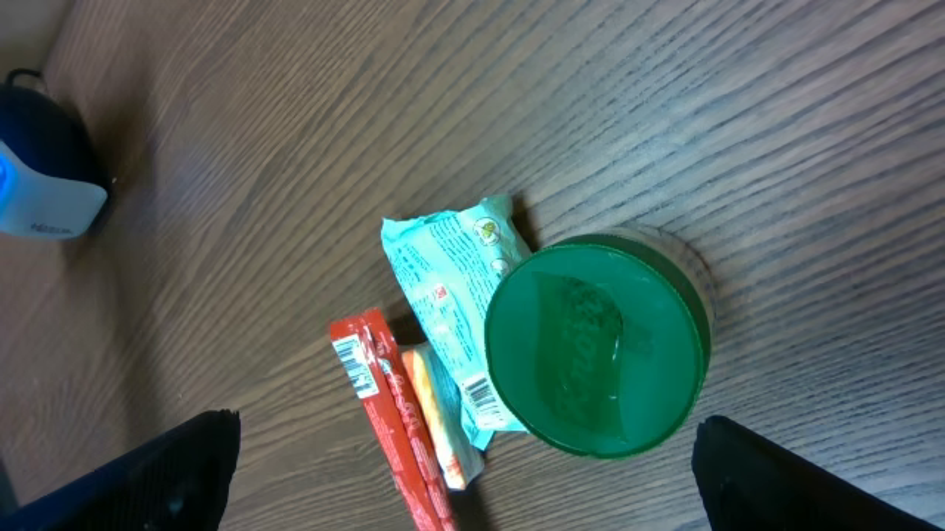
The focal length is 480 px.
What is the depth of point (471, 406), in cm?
23.9
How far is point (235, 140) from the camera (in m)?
0.33
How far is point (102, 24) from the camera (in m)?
0.40
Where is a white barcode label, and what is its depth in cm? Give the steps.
Position in the image: (349, 347)
Opposite edges: (343, 338), (372, 395)
Apparent size = √((372 - 343)² + (395 - 338)²) = 64 px
True size ≈ 3.3 cm
Distance = focal length · true size / apparent size = 480 · 3.3 / 64 = 24.8 cm
